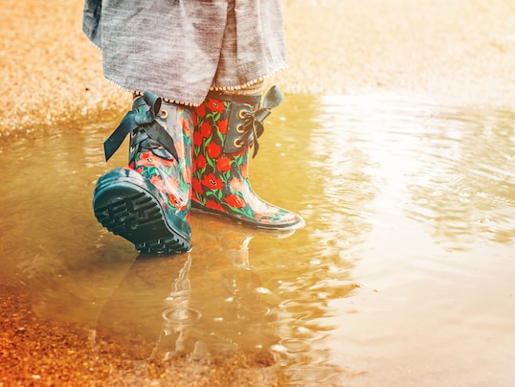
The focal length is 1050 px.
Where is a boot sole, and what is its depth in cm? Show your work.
Location: (248, 222)
Edge pixels: (191, 208), (303, 226)
Size in pixels = √((303 - 191)² + (226 - 208)²) = 113 px
True size ≈ 18.9 cm
Distance from the camera = focal length · true size / size in pixels = 1050 · 18.9 / 113 = 175.6 cm
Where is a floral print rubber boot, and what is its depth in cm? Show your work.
Location: (150, 178)
Edge pixels: (143, 251), (156, 98)
Size in pixels = √((156 - 143)² + (251 - 98)²) = 154 px
True size ≈ 22.5 cm
Distance from the camera = focal length · true size / size in pixels = 1050 · 22.5 / 154 = 153.4 cm
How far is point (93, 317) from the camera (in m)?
1.385
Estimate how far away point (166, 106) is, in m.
1.566
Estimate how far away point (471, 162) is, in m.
1.993
